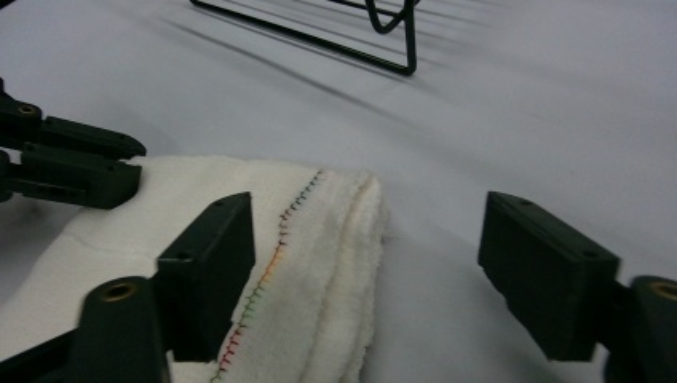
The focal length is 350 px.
Which is closest to the camera between pixel (x=639, y=262) and pixel (x=567, y=165)? Answer in a sentence.
Out of pixel (x=639, y=262) and pixel (x=567, y=165), closest to the camera is pixel (x=639, y=262).
Which is closest to the camera between pixel (x=71, y=195) and pixel (x=529, y=350)? Answer in a sentence.
Out of pixel (x=71, y=195) and pixel (x=529, y=350), closest to the camera is pixel (x=529, y=350).
Which is closest to the camera between pixel (x=572, y=106) and pixel (x=532, y=356)? Answer in a sentence.
Out of pixel (x=572, y=106) and pixel (x=532, y=356), closest to the camera is pixel (x=532, y=356).
distance camera pixel (x=318, y=190)
Give it in cm. Answer in a sentence.
Relative to the camera, pixel (x=318, y=190) sits at a depth of 12.4cm.
